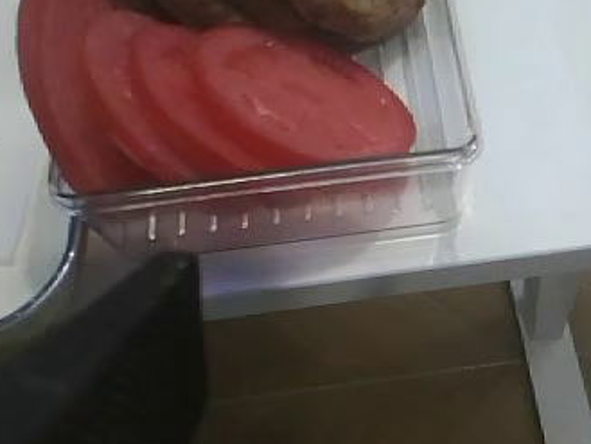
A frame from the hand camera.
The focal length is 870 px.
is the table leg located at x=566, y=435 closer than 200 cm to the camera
yes
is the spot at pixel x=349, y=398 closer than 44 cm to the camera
no
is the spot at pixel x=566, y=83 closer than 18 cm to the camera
no
